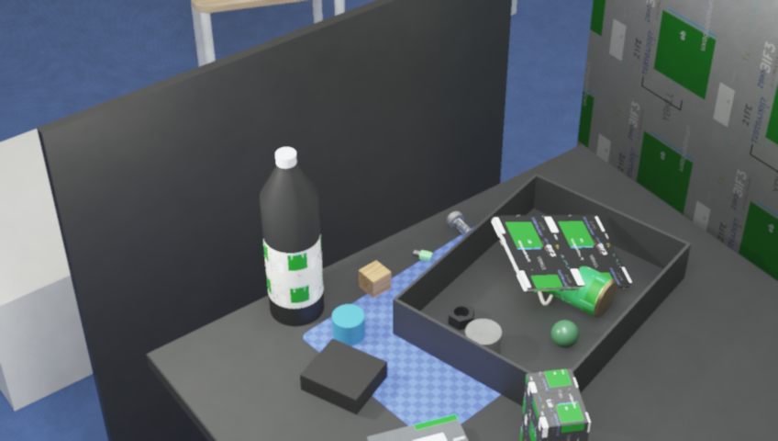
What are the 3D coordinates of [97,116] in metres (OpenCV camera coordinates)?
(-0.455, -0.163, 1.961)

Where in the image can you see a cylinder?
(349,324)

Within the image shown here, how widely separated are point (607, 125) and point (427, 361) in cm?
61.7

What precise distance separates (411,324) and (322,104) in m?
0.502

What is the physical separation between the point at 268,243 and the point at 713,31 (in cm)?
77.0

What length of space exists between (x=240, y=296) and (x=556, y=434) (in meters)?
0.903

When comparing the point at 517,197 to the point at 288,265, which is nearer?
the point at 288,265

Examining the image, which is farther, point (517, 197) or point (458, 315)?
point (517, 197)

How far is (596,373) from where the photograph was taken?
6.265 feet

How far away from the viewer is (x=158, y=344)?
7.592 ft

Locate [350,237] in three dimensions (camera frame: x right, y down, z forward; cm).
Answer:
(-7.5, 3.4, 248.5)

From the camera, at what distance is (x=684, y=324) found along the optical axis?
6.548 ft

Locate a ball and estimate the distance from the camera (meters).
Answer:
(564,333), 1.926 meters

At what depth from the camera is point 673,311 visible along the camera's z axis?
79.47 inches

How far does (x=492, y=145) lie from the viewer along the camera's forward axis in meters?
2.603

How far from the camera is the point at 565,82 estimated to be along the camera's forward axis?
12.989ft

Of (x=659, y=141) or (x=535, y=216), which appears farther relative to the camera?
(x=659, y=141)

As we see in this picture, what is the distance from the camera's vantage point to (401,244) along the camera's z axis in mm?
2148

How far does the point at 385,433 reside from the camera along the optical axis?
1800mm
